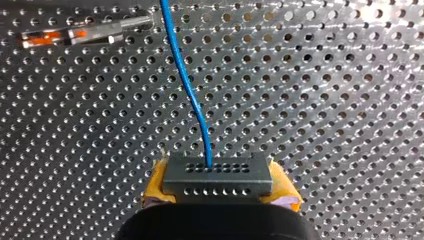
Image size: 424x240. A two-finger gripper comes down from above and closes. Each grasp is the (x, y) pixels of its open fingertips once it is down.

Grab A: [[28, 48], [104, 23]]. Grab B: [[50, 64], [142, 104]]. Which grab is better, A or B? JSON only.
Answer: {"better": "A", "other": "misses"}

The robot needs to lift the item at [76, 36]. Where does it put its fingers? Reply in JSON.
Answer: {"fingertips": [[63, 7], [79, 61]]}

